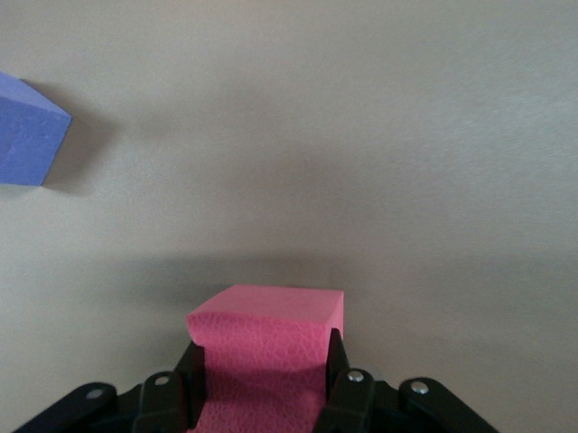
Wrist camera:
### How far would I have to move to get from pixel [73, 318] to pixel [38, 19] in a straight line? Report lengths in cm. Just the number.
21.9

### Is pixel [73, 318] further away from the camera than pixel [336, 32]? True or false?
True.

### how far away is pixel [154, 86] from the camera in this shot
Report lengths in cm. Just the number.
23.1

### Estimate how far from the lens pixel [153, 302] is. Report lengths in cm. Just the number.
23.8

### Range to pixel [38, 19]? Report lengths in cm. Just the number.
25.1

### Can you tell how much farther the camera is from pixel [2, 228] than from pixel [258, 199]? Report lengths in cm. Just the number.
5.1

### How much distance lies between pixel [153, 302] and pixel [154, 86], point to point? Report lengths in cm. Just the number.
14.6

